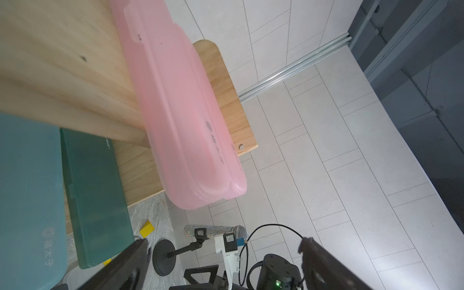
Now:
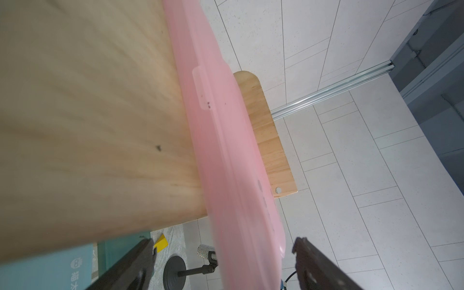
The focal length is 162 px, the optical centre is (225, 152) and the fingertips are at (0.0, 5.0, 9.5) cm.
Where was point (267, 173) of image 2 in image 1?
[229, 131]
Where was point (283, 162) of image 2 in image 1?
[244, 121]
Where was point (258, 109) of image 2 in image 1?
[219, 75]
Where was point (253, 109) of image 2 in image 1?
[214, 75]
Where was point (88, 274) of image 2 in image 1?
[63, 242]
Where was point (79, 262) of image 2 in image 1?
[51, 231]
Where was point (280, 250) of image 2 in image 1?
[236, 186]
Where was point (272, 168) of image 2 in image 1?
[235, 127]
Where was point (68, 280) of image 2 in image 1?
[42, 247]
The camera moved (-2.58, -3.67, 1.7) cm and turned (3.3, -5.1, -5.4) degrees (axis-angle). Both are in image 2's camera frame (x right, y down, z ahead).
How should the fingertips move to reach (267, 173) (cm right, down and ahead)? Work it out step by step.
In image 1: (229, 131)
Lens distortion: small, but non-square pixels can throw off triangulation
Estimated depth ≈ 21.2 cm
Right of the camera = (x - centre x) * depth / focal length = (267 - 225) * 21.2 / 162 = 5.5 cm
Down from the camera = (y - centre y) * depth / focal length = (173 - 152) * 21.2 / 162 = 2.7 cm
From the fingertips = (right, down, depth) - fingertips = (5.5, 2.7, 21.2) - (0.0, 5.0, 9.5) = (5.5, -2.3, 11.7) cm
Between the fingers? no
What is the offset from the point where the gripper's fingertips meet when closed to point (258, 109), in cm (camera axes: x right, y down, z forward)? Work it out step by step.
In image 1: (219, 75)
Lens distortion: small, but non-square pixels can throw off triangulation
Estimated depth ≈ 23.7 cm
Right of the camera ≈ 4.8 cm
Down from the camera ≈ -5.8 cm
From the fingertips = (right, down, depth) - fingertips = (4.8, -5.8, 23.7) - (0.0, 5.0, 9.5) = (4.8, -10.8, 14.2) cm
Between the fingers? no
